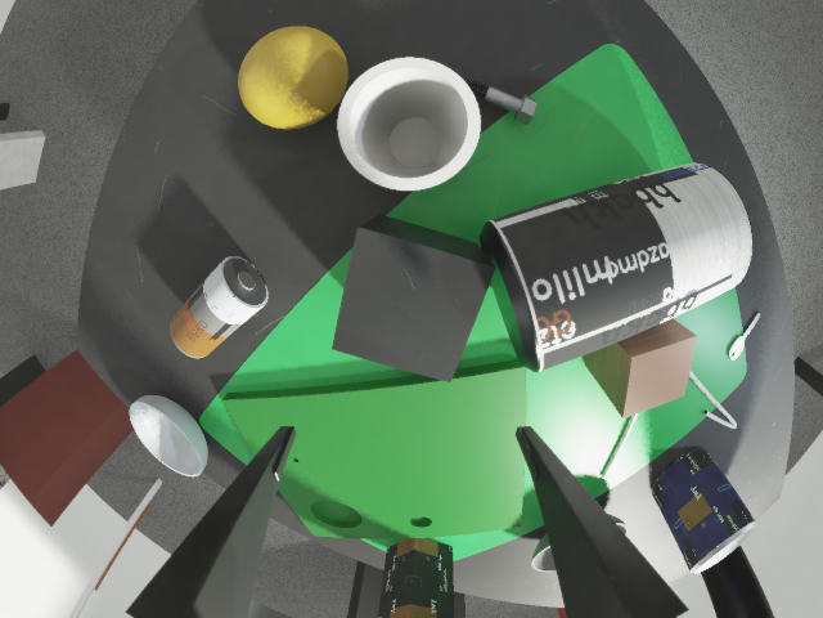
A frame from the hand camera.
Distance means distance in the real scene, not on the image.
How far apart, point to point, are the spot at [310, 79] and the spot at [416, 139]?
approximately 0.057 metres
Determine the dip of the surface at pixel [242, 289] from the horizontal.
approximately 84°
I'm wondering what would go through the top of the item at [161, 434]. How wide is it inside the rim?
approximately 0.079 metres
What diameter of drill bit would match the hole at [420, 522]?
approximately 0.020 metres
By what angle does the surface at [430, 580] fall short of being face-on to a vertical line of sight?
approximately 90°
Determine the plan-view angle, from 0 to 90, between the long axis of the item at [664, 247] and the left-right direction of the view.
approximately 21°
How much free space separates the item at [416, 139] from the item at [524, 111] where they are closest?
approximately 0.014 metres
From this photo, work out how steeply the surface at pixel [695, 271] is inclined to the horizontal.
approximately 2°
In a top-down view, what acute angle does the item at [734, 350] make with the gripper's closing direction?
approximately 56°
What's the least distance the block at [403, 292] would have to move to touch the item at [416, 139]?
approximately 0.016 metres
